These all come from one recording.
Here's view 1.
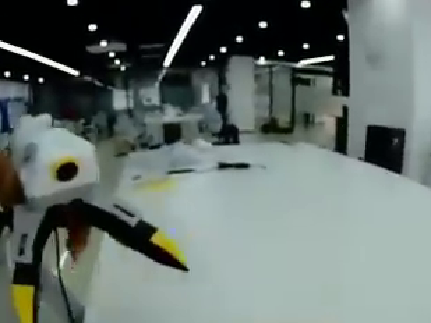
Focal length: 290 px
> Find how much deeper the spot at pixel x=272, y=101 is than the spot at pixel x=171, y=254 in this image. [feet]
18.8
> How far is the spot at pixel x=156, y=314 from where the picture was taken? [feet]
1.3
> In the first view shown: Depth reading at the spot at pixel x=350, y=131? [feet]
10.9
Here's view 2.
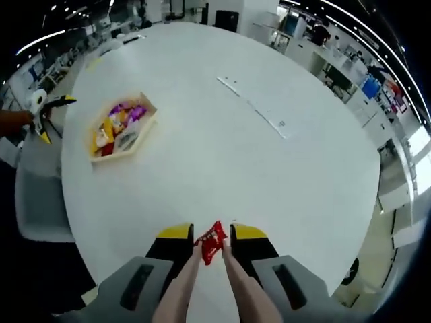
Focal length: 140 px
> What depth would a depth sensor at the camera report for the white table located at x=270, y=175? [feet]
0.9
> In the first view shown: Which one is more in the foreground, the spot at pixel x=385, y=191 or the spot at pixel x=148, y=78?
spot at pixel x=385, y=191
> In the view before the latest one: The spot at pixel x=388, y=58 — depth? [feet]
8.6
